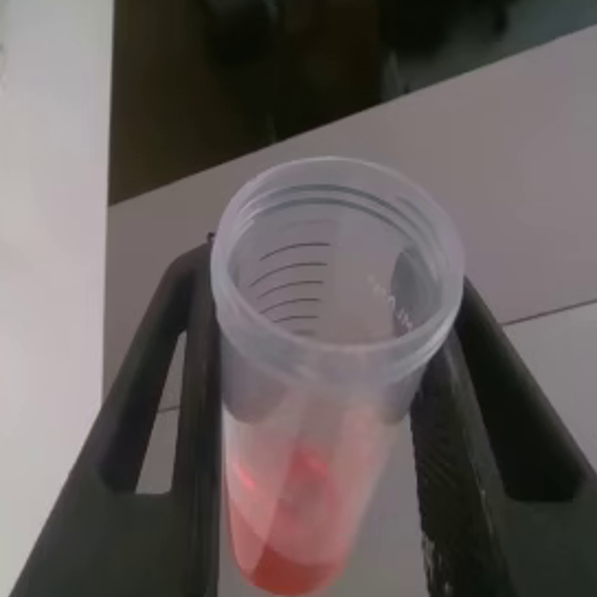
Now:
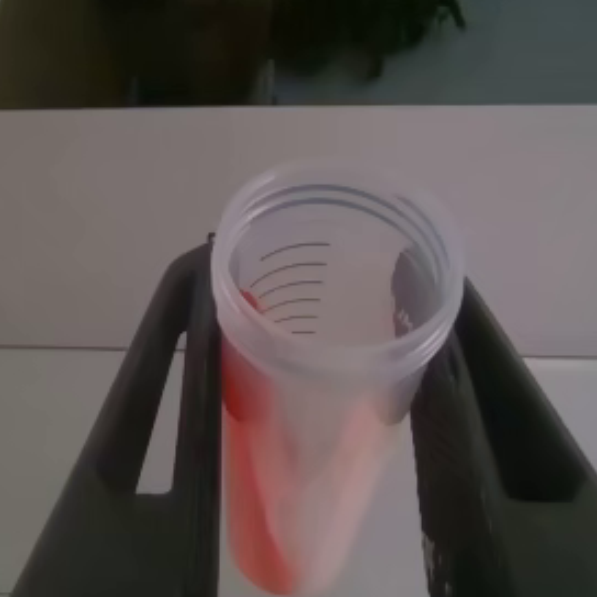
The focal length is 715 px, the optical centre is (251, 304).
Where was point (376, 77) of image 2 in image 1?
[502, 31]
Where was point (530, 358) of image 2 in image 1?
out of view
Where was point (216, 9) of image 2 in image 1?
[322, 26]
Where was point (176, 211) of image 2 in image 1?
hidden
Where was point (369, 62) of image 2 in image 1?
[492, 17]
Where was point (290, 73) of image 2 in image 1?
[414, 58]
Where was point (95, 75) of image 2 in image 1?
[230, 128]
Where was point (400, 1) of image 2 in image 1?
out of view
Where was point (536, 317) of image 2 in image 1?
out of view
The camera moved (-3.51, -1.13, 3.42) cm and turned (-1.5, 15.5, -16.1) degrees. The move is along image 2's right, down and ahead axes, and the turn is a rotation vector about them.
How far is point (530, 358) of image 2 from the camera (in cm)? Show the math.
In image 1: out of view, so can't triangulate
Depth by eye ≈ 121.4 cm
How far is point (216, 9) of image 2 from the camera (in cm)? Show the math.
In image 1: (322, 26)
Lens distortion: small
Without the rotation = (322, 26) rotated by (1.5, -15.5, 16.1) degrees = (208, 10)
Parallax in x = 208 - 216 = -8 px, too small to triangulate
Depth by eye ≈ 332.2 cm
